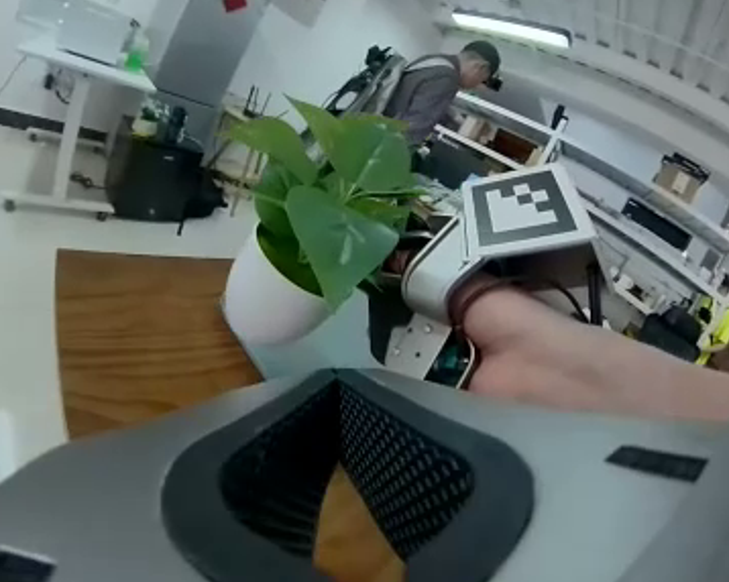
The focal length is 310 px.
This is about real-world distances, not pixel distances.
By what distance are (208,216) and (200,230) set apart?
0.738 feet

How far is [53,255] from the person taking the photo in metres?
0.956

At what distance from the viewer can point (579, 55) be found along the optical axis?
2.138 metres

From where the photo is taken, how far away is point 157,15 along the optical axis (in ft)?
3.910

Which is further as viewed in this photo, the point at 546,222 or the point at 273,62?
the point at 273,62

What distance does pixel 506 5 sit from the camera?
1.676 m

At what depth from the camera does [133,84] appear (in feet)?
2.904

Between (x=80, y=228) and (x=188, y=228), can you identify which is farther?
(x=188, y=228)

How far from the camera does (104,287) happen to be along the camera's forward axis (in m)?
0.281

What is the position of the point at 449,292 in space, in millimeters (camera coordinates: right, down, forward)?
(44, 1, 163)

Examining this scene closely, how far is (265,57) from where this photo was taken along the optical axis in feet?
6.257

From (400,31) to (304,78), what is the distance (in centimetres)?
153.7

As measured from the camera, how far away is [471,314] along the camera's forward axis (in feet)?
0.551

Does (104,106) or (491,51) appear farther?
(104,106)

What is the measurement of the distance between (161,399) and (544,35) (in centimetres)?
310.7

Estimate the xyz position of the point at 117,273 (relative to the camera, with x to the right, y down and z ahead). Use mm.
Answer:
(-293, -6, 306)

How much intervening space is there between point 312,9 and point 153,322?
2.787 m
